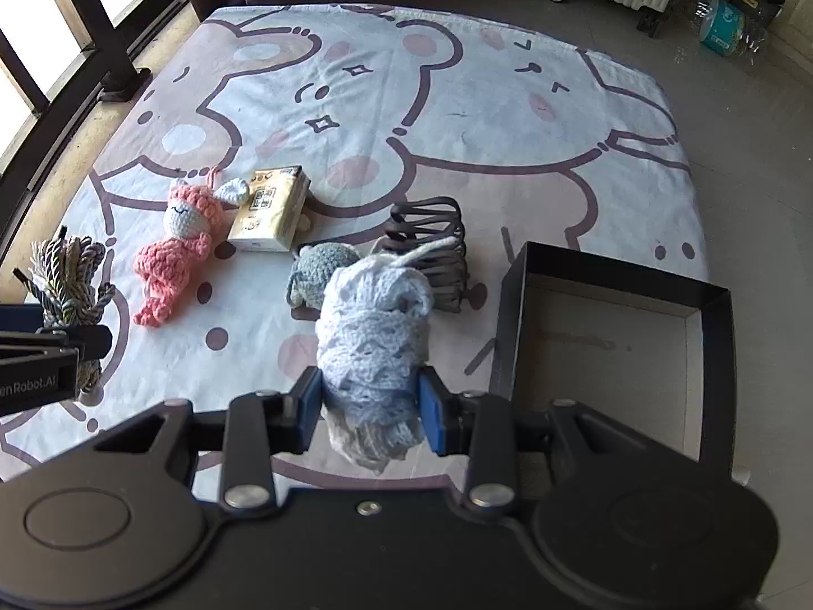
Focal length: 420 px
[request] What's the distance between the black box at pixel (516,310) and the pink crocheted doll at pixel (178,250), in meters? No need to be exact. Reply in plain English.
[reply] Going straight from the black box at pixel (516,310) to the pink crocheted doll at pixel (178,250) covers 0.27 meters.
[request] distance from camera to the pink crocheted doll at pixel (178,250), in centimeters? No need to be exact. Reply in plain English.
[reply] The camera is separated from the pink crocheted doll at pixel (178,250) by 33 centimeters.
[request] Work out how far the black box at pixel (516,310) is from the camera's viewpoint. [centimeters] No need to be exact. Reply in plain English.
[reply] The black box at pixel (516,310) has a depth from the camera of 27 centimeters.
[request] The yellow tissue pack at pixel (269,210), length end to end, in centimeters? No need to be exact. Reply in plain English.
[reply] The longest side of the yellow tissue pack at pixel (269,210) is approximately 8 centimeters.
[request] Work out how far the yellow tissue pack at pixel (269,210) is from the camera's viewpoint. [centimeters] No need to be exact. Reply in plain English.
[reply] The yellow tissue pack at pixel (269,210) appears at a camera distance of 34 centimeters.
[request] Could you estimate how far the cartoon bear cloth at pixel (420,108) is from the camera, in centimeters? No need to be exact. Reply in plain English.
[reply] Seen from the camera, the cartoon bear cloth at pixel (420,108) lies at a depth of 43 centimeters.
